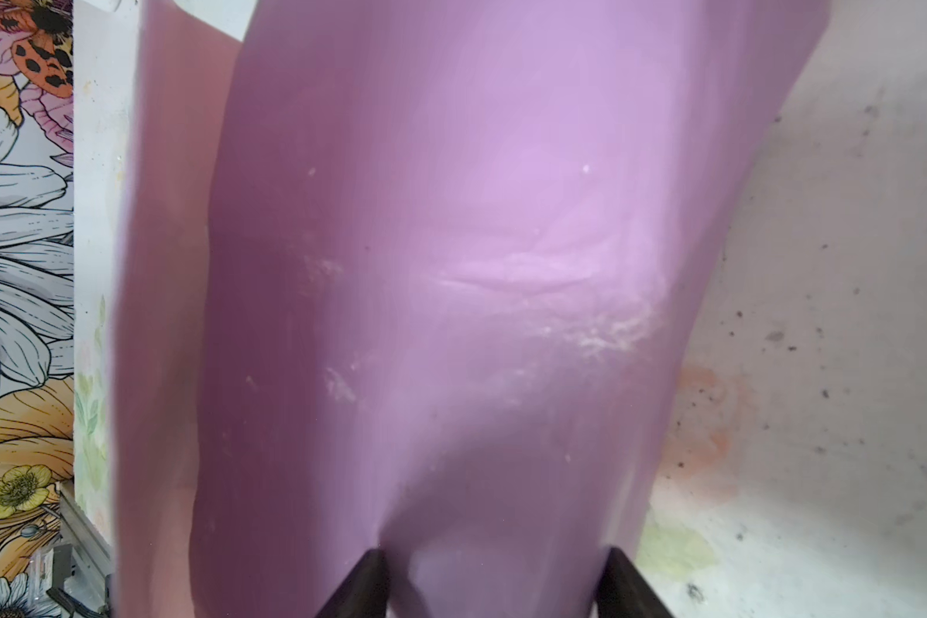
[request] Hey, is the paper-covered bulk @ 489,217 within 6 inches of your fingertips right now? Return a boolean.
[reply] True
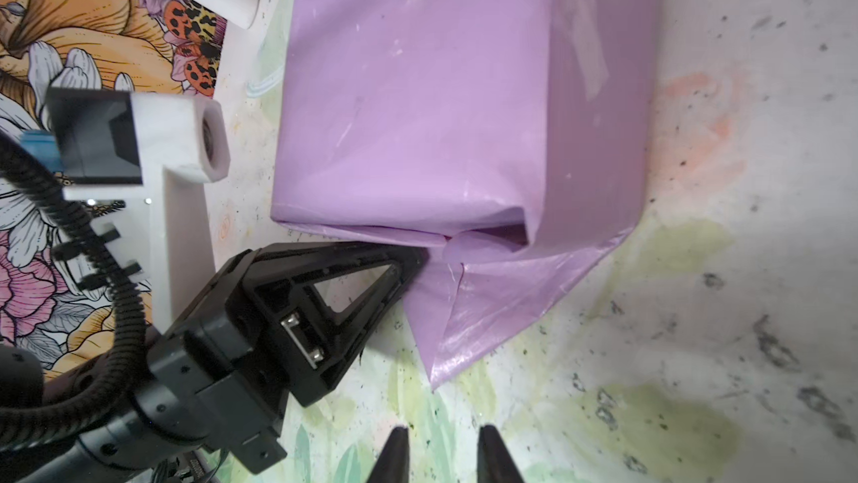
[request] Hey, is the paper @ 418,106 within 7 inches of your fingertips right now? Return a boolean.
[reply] True
